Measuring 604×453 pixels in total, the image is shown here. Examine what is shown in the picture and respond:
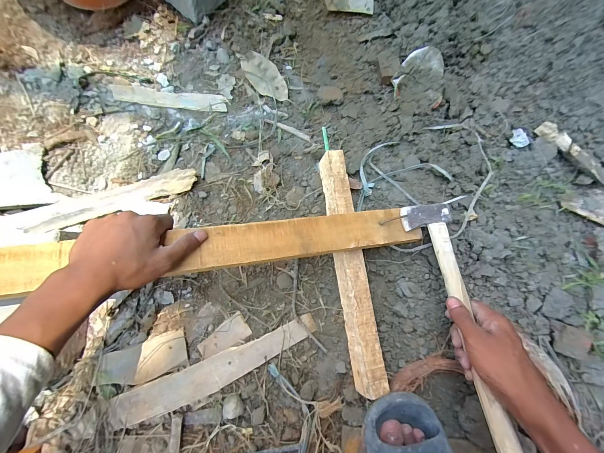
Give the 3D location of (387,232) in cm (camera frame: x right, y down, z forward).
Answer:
(13.6, 1.0, 42.2)

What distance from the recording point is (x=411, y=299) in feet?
1.45

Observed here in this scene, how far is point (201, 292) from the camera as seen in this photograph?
453 mm

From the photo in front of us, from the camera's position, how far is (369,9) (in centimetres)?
63.5

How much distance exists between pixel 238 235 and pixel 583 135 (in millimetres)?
720

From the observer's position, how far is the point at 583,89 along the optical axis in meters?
0.56

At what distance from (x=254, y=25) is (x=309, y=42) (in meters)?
0.13

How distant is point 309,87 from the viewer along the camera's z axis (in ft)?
1.90

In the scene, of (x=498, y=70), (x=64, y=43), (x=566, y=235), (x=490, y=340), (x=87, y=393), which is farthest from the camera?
(x=498, y=70)

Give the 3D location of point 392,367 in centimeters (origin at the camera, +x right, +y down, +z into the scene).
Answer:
(14.5, 22.6, 42.3)

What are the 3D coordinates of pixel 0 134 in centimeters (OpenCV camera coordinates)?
(-53.7, -16.4, 47.1)

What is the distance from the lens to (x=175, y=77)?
55.7 cm

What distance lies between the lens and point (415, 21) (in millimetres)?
609

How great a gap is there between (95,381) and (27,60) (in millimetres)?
597

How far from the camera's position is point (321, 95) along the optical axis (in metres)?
0.56

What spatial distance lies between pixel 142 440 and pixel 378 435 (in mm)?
345

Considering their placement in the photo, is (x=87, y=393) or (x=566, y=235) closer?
(x=87, y=393)

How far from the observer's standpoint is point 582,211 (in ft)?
1.60

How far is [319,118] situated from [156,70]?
357 millimetres

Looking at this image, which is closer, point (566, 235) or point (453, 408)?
point (453, 408)

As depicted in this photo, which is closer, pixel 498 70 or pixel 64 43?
pixel 64 43

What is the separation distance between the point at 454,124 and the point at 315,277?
1.378ft

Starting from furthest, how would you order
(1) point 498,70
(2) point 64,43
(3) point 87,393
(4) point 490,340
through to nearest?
(1) point 498,70 → (2) point 64,43 → (3) point 87,393 → (4) point 490,340
